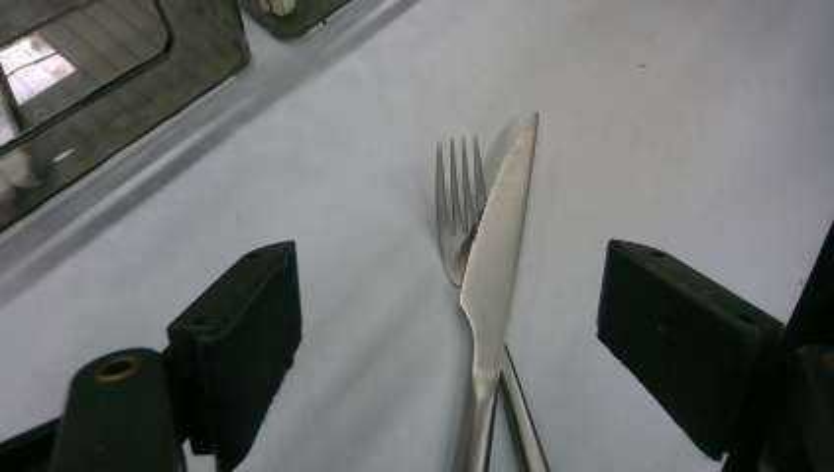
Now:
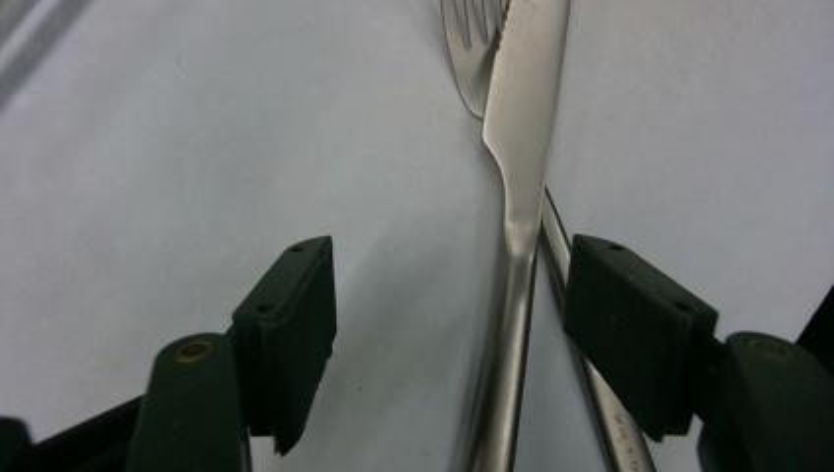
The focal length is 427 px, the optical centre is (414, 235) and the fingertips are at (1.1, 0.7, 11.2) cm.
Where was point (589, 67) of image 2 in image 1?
[539, 258]
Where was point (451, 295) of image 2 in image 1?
[423, 428]
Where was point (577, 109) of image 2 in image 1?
[531, 287]
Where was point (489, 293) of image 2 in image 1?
[457, 429]
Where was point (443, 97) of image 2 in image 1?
[432, 269]
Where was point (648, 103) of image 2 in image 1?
[582, 287]
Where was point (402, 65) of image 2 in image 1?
[403, 242]
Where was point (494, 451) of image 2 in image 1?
out of view
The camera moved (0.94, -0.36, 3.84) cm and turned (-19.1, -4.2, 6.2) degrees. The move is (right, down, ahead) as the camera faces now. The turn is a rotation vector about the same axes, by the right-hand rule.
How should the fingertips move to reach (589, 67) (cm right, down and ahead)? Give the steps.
In image 1: (539, 258)
Lens distortion: small
Without the rotation = (539, 258) rotated by (19.1, 4.2, -6.2) degrees = (574, 95)
Parallax in y = 95 - 67 = 28 px
Pixels from centre = 95 - 235 = -140 px
Depth = (focal length * move down - pixels from centre * move ahead) / parallax = (427 * (-0.36) - (-140) * 3.84) / 28 = (-153.72 - (-537.6)) / 28 = 383.88 / 28 = 13.7 cm
Right of the camera = (x - centre x) * depth / focal length = (589 - 414) * 13.7 / 427 = 5.6 cm
Down from the camera = (y - centre y) * depth / focal length = (67 - 235) * 13.7 / 427 = -5.4 cm
Offset = (right, down, depth) - fingertips = (5.6, -5.4, 13.7) - (1.1, 0.7, 11.2) = (4.5, -6.1, 2.5) cm
Between the fingers? no
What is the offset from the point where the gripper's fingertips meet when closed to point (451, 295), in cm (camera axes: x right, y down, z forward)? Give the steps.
In image 1: (423, 428)
Lens distortion: small
Without the rotation = (423, 428) rotated by (19.1, 4.2, -6.2) degrees = (464, 271)
Parallax in y = 271 - 295 = -24 px
Pixels from centre = 271 - 235 = 36 px
Depth = (focal length * move down - pixels from centre * move ahead) / parallax = (427 * (-0.36) - 36 * 3.84) / (-24) = (-153.72 - 138.24) / (-24) = -291.96 / (-24) = 12.2 cm
Right of the camera = (x - centre x) * depth / focal length = (451 - 414) * 12.2 / 427 = 1.1 cm
Down from the camera = (y - centre y) * depth / focal length = (295 - 235) * 12.2 / 427 = 1.7 cm
Offset = (right, down, depth) - fingertips = (1.1, 1.7, 12.2) - (1.1, 0.7, 11.2) = (0.0, 1.0, 1.0) cm
Between the fingers? maybe
